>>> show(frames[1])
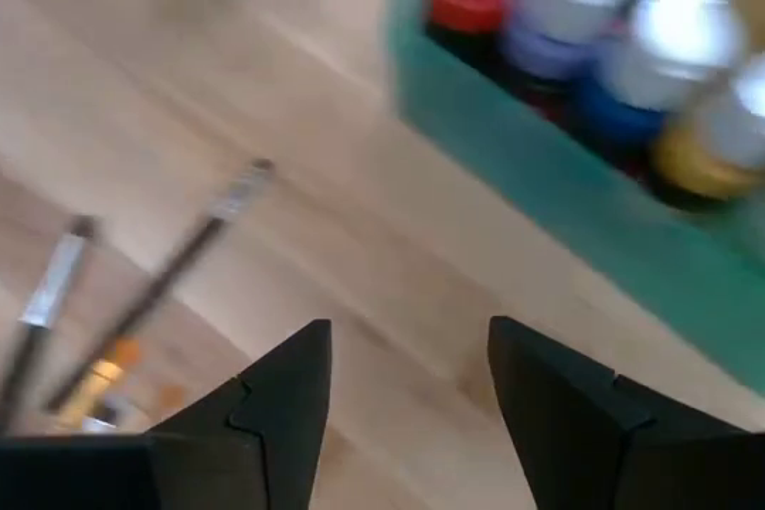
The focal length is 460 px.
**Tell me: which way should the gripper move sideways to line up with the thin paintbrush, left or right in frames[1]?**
left

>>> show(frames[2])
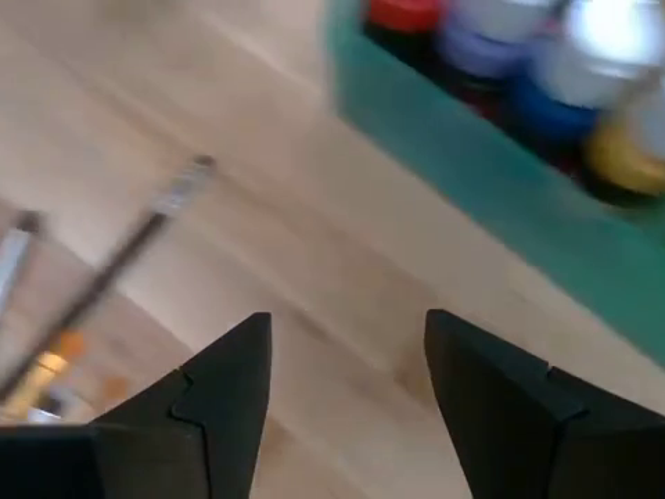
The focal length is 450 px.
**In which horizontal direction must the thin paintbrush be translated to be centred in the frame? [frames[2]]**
right

